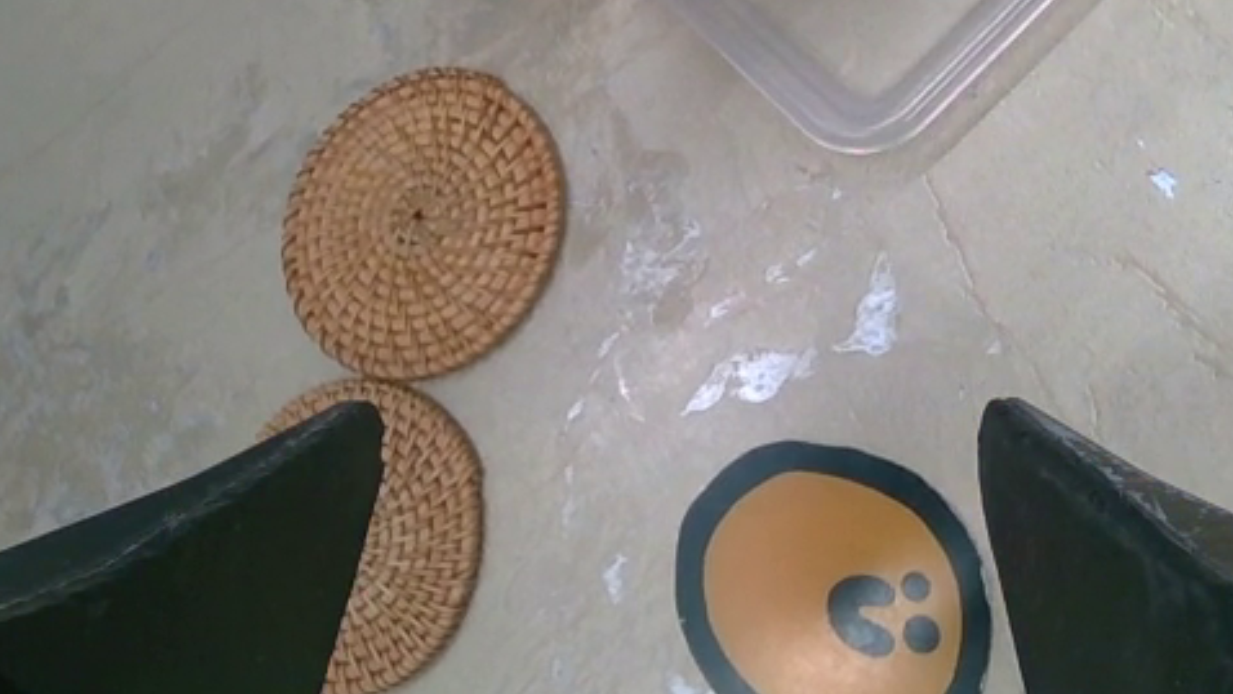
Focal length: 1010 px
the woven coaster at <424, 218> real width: 10.6 centimeters
